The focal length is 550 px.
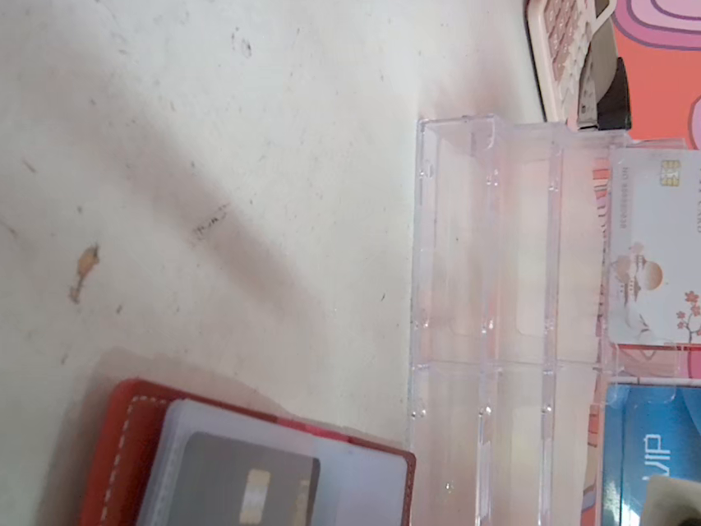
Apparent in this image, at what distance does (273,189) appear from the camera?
151mm

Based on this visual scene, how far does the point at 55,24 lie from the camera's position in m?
0.096

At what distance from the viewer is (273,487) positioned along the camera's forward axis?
0.426 feet

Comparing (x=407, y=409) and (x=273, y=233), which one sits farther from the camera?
(x=407, y=409)

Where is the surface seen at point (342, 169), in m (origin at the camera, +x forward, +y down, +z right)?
(0.183, -0.028, -0.003)

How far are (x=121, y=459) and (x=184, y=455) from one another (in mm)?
12

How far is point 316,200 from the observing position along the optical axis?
17.1 centimetres

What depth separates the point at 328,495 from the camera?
15.3 cm

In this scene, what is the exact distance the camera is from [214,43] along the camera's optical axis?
131mm

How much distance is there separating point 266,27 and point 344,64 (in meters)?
0.041

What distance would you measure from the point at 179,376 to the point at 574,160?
0.219m

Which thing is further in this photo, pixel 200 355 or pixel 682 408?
pixel 682 408

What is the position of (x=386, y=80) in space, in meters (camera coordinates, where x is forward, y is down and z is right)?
(0.212, -0.064, 0.013)

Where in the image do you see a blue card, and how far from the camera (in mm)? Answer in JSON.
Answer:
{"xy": [662, 442], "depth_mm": 277}

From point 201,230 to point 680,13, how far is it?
0.641m

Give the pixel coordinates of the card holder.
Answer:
(486,315)

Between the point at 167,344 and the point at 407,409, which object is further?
the point at 407,409

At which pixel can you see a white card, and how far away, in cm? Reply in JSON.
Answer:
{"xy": [666, 247], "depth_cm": 28.1}

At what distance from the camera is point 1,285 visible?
0.287 feet

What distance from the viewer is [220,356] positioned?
0.438ft
